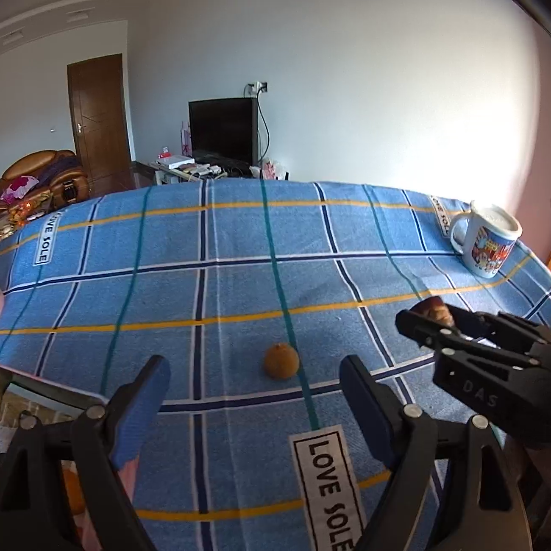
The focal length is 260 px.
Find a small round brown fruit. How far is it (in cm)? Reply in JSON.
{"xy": [281, 362], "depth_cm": 17.5}
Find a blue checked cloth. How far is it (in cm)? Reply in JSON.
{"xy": [205, 274], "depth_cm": 26.8}
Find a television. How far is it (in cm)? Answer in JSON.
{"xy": [224, 125], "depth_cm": 141.4}
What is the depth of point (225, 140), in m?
1.483
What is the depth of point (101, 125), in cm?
285.9
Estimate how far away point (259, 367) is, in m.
0.188
